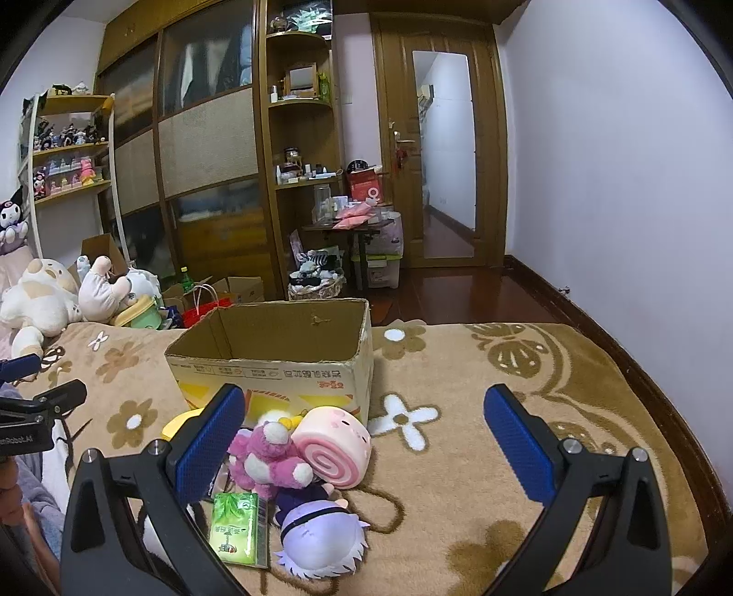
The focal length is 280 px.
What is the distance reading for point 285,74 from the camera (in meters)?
1.155

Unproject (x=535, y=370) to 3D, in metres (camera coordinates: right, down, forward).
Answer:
(0.256, 0.098, 0.360)

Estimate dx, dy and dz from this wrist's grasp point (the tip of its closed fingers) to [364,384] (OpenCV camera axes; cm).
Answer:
(-0.2, 5.0, 17.0)

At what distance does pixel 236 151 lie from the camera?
1.169m

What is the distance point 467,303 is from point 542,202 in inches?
32.47

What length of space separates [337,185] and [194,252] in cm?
96.1

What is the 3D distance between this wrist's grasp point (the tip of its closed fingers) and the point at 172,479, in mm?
94

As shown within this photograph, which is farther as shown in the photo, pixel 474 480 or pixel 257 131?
pixel 257 131

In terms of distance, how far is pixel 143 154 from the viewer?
113.0 centimetres

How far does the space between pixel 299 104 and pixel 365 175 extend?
635 millimetres

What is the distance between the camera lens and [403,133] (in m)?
1.650

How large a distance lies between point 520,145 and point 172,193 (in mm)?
2265

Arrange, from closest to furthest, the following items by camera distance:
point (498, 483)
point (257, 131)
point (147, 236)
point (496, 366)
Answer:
point (498, 483), point (496, 366), point (257, 131), point (147, 236)

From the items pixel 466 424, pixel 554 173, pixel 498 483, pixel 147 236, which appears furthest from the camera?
pixel 147 236

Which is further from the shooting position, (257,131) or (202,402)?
(257,131)

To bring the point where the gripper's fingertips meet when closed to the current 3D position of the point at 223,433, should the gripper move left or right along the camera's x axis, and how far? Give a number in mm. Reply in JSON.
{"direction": "left", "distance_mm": 50}

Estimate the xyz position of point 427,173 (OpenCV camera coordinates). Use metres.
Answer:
(0.439, -0.928, 1.812)

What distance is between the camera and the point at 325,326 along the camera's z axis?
15.79 inches

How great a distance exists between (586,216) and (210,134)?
1.968m

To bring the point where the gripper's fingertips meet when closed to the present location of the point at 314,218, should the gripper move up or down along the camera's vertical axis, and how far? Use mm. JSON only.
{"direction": "up", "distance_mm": 474}

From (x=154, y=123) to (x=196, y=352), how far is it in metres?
1.668

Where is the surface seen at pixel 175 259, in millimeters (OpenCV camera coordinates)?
(-1165, -276, 1440)

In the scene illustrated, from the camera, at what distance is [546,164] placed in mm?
1290

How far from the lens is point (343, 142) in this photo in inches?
63.63

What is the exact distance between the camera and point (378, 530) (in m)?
0.195

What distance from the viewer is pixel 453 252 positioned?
2056mm

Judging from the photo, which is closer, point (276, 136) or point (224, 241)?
point (276, 136)
